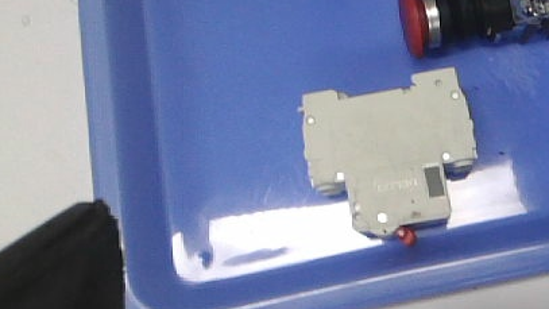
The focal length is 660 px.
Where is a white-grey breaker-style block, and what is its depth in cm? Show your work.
Location: (390, 149)
Edges: (307, 173), (476, 141)
Span in pixels = sqrt((476 - 307)^2 + (173 - 141)^2) = 172 px
Actual span: about 7.7 cm
Depth = focal length * actual span / span in pixels = 660 * 7.7 / 172 = 29.5 cm
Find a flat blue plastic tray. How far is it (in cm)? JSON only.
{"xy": [140, 132], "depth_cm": 33.7}
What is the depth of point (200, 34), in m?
0.361
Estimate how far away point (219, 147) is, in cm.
34.2
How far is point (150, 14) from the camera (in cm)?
36.6
